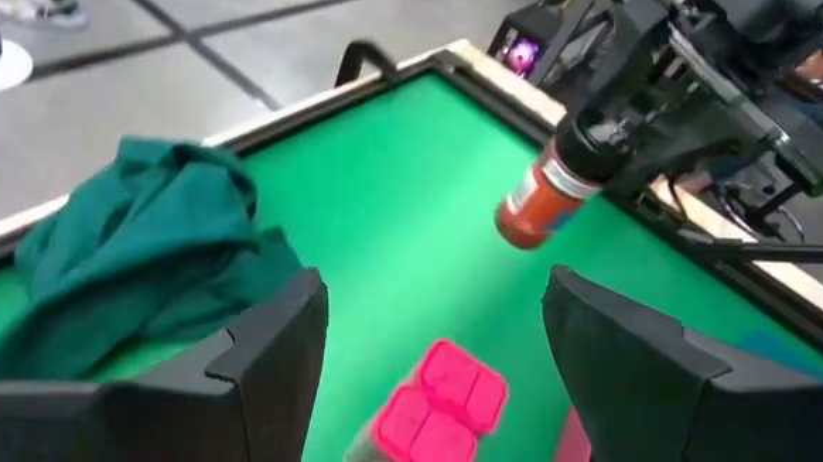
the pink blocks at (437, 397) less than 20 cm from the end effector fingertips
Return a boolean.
False

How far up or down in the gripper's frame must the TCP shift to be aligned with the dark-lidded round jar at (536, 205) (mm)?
45 mm down

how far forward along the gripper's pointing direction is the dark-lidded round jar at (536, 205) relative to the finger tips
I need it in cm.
19.4 cm

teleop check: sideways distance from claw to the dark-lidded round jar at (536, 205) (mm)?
86 mm to the right

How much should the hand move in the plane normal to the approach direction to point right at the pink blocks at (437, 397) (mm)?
21 mm to the right and 175 mm down

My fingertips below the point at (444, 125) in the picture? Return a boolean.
True

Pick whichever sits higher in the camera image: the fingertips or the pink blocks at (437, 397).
The fingertips

